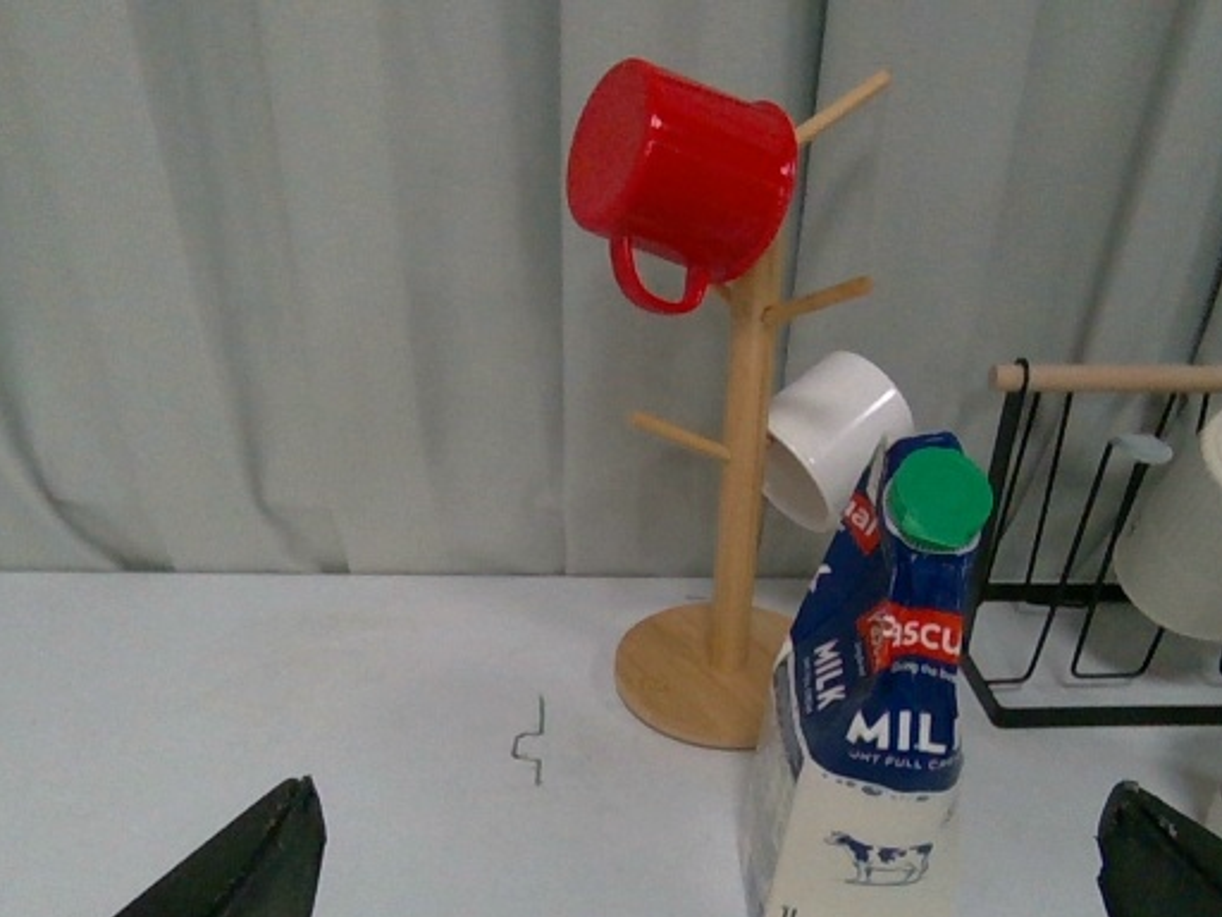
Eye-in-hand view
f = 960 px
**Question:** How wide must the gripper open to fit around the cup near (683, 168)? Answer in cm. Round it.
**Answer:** The physical width of the cup near (683, 168) comes out to 9 cm.

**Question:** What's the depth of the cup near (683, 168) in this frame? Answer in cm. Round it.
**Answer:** Measured from the camera, the cup near (683, 168) is 35 cm away.

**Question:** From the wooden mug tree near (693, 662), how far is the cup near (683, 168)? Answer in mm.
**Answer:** Measured point to point, the wooden mug tree near (693, 662) and the cup near (683, 168) are 267 mm apart.

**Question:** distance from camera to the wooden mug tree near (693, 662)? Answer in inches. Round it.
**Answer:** Seen from the camera, the wooden mug tree near (693, 662) lies at a depth of 21 in.

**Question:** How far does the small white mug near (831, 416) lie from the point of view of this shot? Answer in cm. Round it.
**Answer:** Looking through the camera, the small white mug near (831, 416) is about 46 cm away.

